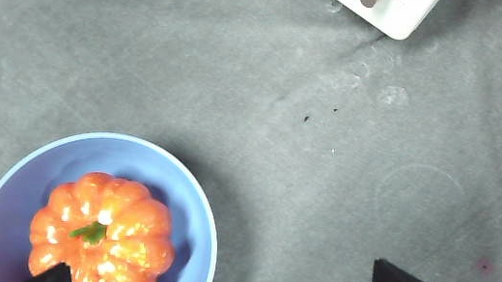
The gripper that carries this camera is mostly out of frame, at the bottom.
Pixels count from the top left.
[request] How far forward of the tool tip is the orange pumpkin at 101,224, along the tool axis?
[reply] 0.110 metres
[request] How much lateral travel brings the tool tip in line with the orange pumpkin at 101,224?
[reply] left: 0.067 metres
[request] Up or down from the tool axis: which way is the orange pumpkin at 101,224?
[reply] down
